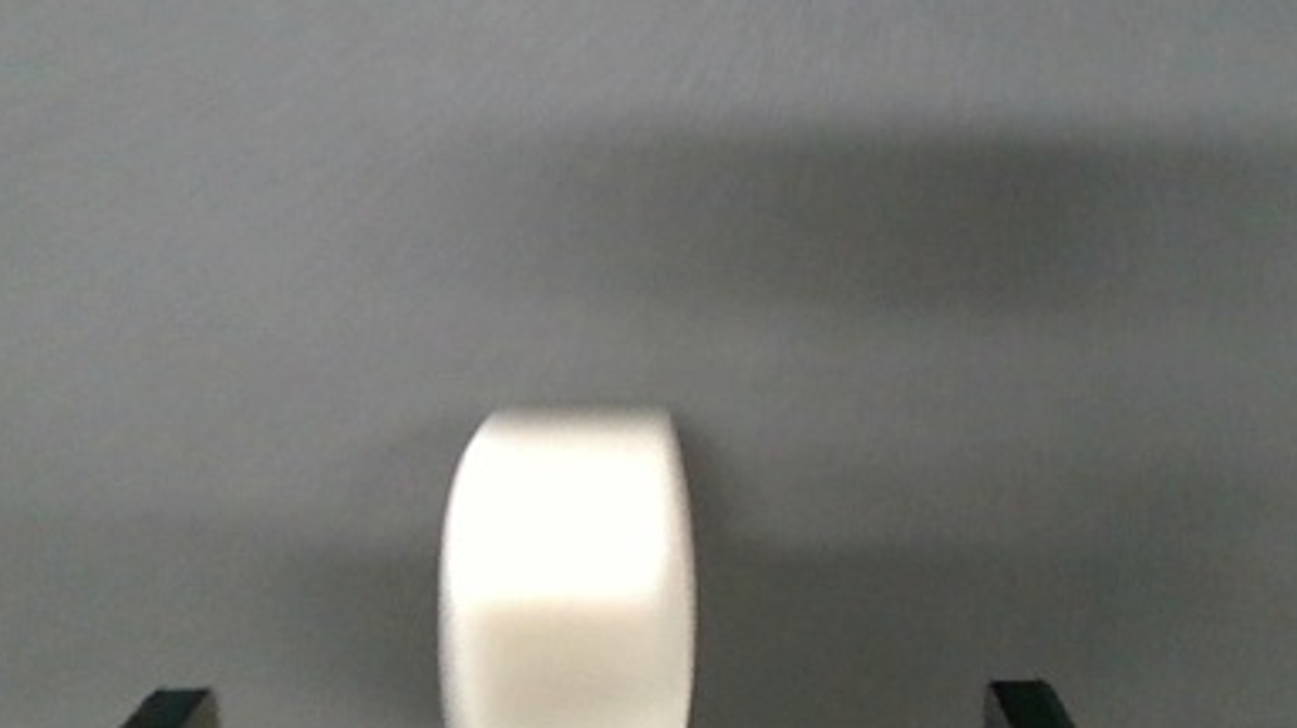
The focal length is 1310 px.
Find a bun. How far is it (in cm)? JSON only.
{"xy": [567, 604], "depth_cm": 19.2}
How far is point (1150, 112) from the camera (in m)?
0.207
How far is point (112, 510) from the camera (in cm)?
22.4
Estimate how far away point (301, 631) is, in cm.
22.8
